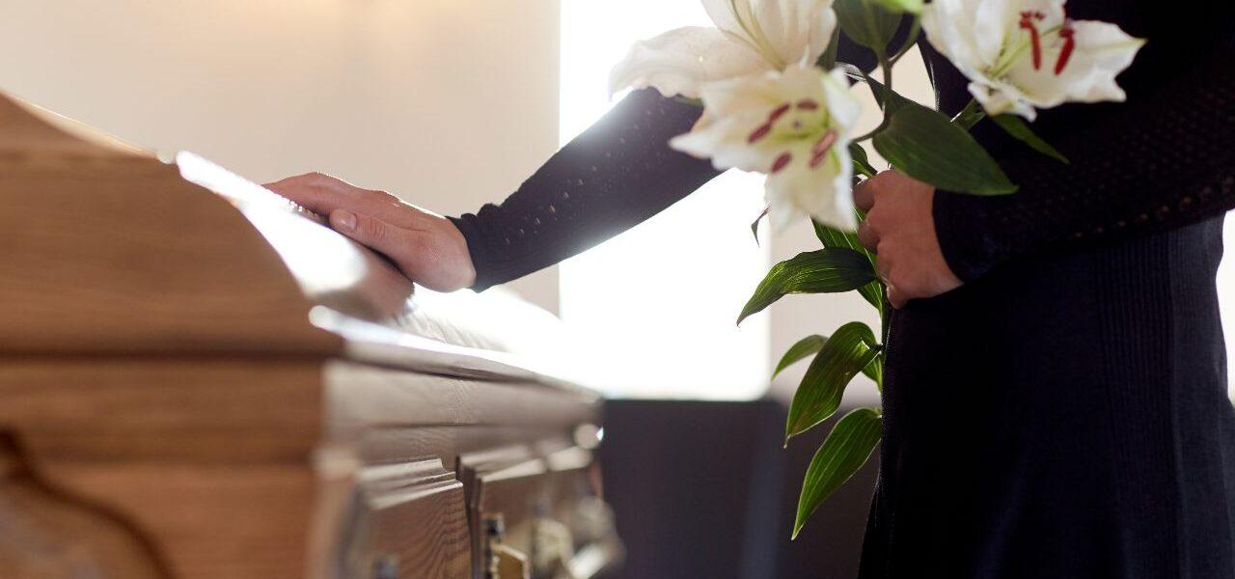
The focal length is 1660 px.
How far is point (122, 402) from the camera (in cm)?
85.4
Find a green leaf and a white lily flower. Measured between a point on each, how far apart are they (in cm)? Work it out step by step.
Green leaf: at (939, 151), depth: about 108.7 cm
White lily flower: at (783, 140), depth: about 99.4 cm
Gap across the image: about 11.1 cm
Depth gap = 108.7 - 99.4 = 9.3 cm
Total distance = sqrt(gap across the image^2 + depth gap^2) = sqrt(11.1^2 + 9.3^2) = 14.5 cm
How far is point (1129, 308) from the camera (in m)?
1.317
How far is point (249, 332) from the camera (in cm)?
85.2
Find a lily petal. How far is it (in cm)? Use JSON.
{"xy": [684, 62], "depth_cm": 113.4}
